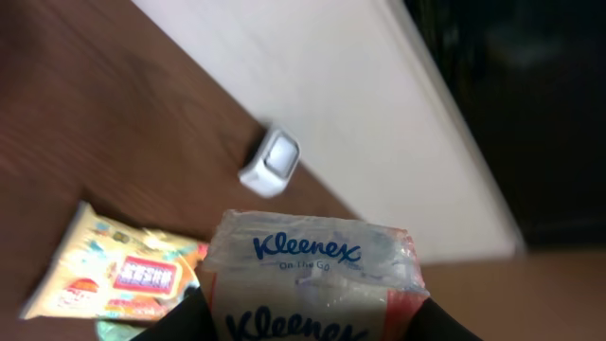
Work out how far the surface at (x=56, y=52) is from the camera's viewpoint. Give it in m. -> From the viewpoint of this photo, the surface at (x=56, y=52) is 0.430 m away.
please estimate depth for the surface at (x=99, y=132)
Give it in m. -> The camera is separated from the surface at (x=99, y=132) by 0.450 m.
What's the length of the vector from the surface at (x=99, y=132) to the surface at (x=37, y=285), in m? -> The distance from the surface at (x=99, y=132) to the surface at (x=37, y=285) is 0.213 m.
Which sits further from the lens, the surface at (x=451, y=114) or the surface at (x=41, y=168)? -> In terms of distance to the camera, between the surface at (x=41, y=168) and the surface at (x=451, y=114) the larger belongs to the surface at (x=451, y=114).
What's the camera depth reading for the surface at (x=529, y=192), in m? -> From the look of it, the surface at (x=529, y=192) is 0.771 m from the camera.
How distant is the surface at (x=529, y=192) from the surface at (x=41, y=168), in m? -> As the crow flies, the surface at (x=41, y=168) to the surface at (x=529, y=192) is 0.984 m.
